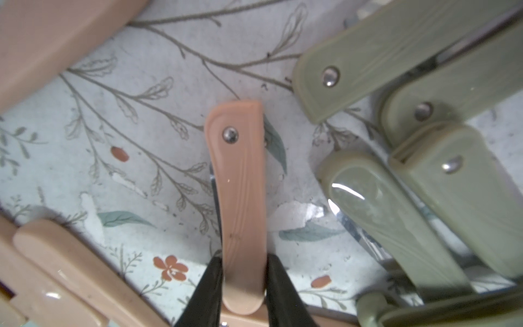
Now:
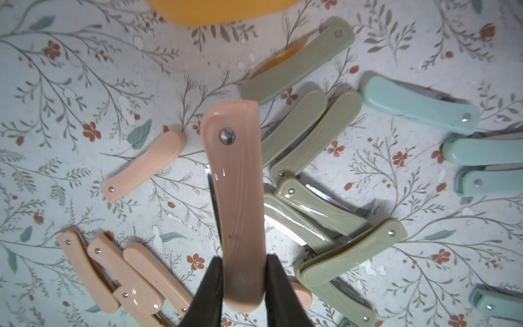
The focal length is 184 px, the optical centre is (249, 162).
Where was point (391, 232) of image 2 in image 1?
out of view
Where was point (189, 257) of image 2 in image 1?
[157, 259]
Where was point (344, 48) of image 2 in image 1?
out of view
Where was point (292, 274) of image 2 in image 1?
[350, 311]
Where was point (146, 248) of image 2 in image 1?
[70, 234]
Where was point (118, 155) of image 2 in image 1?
out of view
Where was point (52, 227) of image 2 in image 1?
out of view
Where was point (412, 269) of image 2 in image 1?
out of view
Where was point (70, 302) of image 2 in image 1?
out of view
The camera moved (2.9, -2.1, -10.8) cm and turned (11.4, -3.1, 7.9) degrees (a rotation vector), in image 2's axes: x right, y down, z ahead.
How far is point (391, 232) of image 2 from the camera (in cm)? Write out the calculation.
Same point in image 1: out of view, so can't triangulate
Depth by eye ≈ 16.3 cm
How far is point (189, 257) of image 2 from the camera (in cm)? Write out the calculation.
Same point in image 1: (157, 259)
Lens distortion: small, but non-square pixels can throw off triangulation
Depth by eye ≈ 19.8 cm
